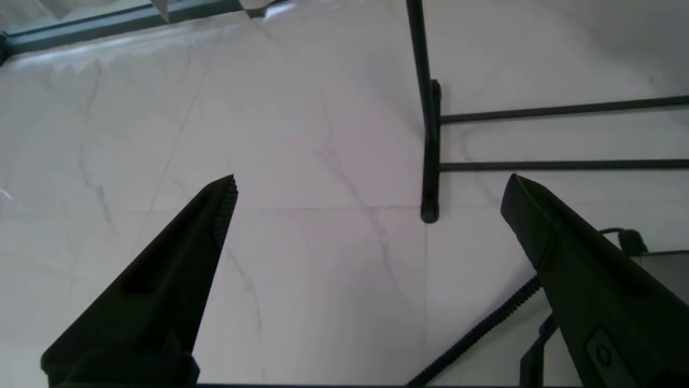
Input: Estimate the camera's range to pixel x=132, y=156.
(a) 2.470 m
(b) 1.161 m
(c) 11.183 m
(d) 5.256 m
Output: b
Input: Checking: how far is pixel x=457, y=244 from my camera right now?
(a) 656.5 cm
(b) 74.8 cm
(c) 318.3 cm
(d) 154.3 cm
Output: b
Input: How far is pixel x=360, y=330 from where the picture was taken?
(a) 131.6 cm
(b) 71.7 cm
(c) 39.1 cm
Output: b
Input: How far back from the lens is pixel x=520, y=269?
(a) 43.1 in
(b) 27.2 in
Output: b
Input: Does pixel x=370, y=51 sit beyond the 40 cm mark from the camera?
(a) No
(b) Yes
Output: b
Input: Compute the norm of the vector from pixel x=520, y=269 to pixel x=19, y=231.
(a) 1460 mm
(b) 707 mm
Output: a
